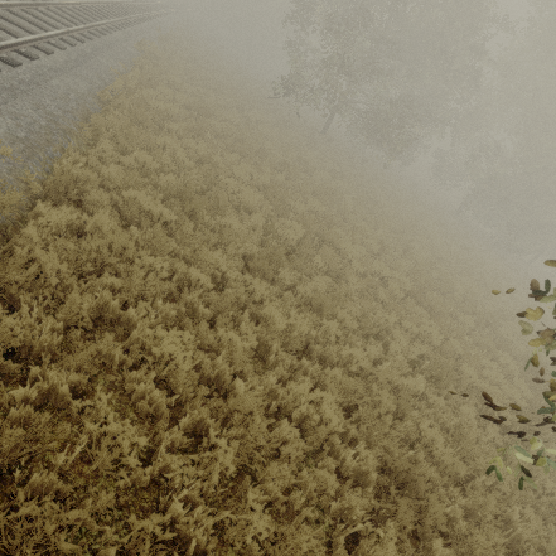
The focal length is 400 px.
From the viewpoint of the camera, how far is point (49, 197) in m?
6.58

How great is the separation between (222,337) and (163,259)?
175 cm

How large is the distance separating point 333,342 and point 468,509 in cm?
335

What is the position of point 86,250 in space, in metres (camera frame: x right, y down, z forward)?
(-2.75, -0.40, 5.68)

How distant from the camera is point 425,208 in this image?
2886 centimetres

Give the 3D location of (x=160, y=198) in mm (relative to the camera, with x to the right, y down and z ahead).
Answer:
(-2570, -1729, 8721)

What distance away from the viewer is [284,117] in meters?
27.3

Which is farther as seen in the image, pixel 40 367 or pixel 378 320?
pixel 378 320

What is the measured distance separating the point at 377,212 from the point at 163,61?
1361 cm

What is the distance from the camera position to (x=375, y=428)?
241 inches

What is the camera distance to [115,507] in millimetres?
3745

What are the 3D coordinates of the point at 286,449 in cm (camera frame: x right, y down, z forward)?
(10, 213, 501)

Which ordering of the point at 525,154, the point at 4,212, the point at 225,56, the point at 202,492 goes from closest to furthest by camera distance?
the point at 202,492, the point at 4,212, the point at 525,154, the point at 225,56

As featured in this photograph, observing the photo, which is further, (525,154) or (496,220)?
(496,220)

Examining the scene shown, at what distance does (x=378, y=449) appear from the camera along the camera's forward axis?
233 inches

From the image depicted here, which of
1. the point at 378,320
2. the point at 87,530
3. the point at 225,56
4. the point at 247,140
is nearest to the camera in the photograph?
the point at 87,530

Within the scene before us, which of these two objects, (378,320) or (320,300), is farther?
(378,320)

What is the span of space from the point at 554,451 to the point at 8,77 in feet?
37.3

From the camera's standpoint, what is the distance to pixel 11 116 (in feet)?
24.5

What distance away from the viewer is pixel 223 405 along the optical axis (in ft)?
15.7

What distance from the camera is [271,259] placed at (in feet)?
29.4

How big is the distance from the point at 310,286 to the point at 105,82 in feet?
31.5
